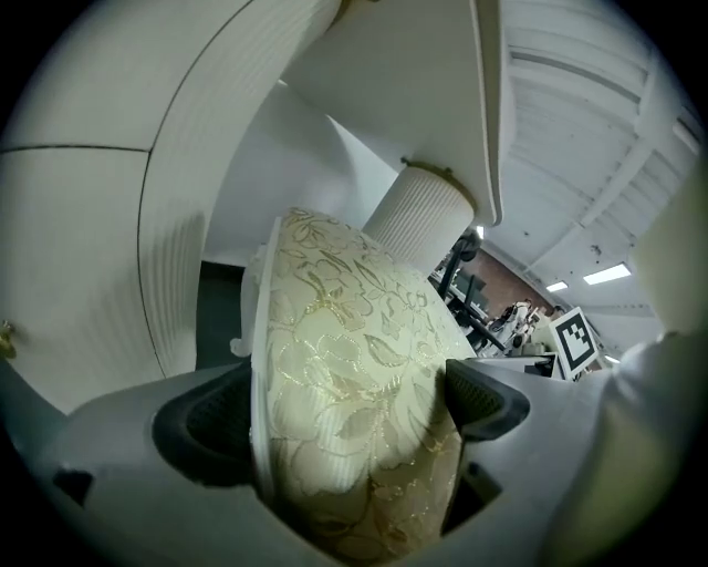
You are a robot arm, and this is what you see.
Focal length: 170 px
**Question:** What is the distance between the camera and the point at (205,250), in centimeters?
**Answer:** 48.6 cm

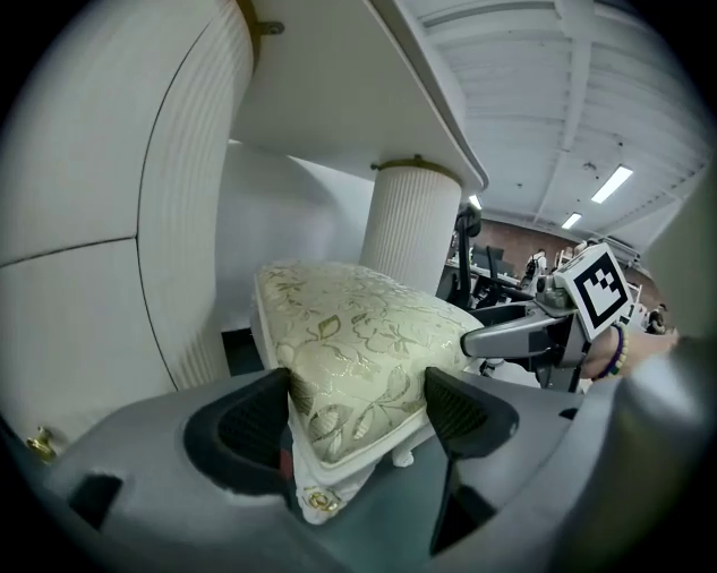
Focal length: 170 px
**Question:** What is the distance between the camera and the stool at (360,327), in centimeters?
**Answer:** 10.1 cm

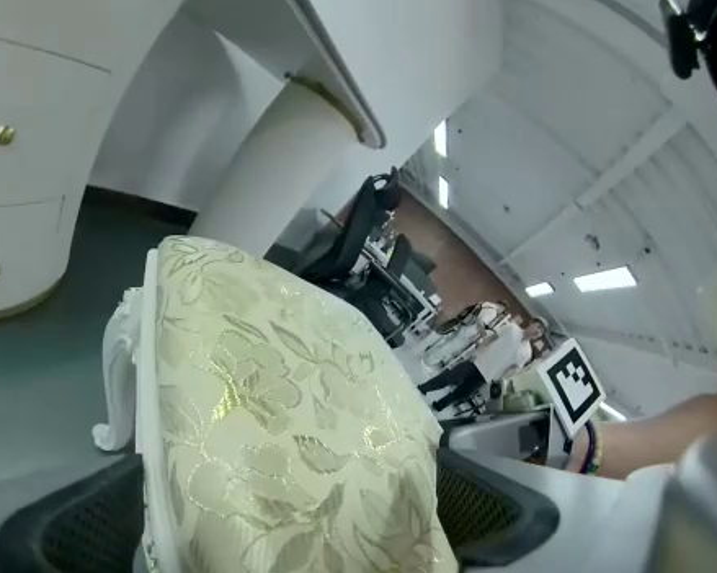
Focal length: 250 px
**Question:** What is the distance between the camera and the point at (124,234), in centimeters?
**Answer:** 62.9 cm

